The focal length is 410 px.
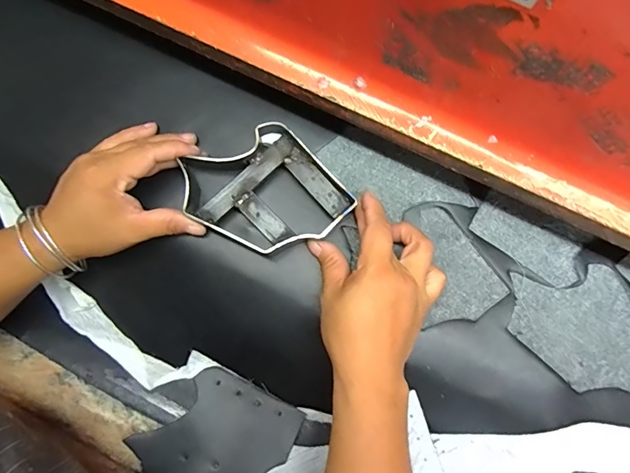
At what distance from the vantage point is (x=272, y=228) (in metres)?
0.348

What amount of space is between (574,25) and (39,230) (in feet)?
1.239

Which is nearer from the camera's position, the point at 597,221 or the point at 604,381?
the point at 597,221

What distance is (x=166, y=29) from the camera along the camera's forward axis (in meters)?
0.327

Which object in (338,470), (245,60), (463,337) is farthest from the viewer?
(463,337)

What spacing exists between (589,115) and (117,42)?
39.5cm

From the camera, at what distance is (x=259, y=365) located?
0.372 meters

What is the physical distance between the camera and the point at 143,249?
0.364 metres

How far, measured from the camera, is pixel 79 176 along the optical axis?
0.313 m

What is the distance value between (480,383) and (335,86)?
0.267 m

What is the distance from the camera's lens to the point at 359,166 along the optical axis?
37.4 centimetres

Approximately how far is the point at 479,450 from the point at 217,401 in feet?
0.762

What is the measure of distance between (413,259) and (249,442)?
20.9 centimetres

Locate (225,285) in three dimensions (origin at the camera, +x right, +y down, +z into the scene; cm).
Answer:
(-8.0, 4.3, 37.0)

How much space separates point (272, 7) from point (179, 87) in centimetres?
14.1

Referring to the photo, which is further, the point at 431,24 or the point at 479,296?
the point at 479,296

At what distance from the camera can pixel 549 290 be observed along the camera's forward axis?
35.4cm

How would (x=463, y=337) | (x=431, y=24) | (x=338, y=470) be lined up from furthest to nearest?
1. (x=463, y=337)
2. (x=338, y=470)
3. (x=431, y=24)

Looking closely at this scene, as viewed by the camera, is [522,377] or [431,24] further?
[522,377]

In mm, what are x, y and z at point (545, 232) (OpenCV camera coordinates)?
(206, -4, 362)

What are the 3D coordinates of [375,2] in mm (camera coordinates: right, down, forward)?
(35, -134, 226)

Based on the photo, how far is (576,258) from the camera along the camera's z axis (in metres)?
0.357

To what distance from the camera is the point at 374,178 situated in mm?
372
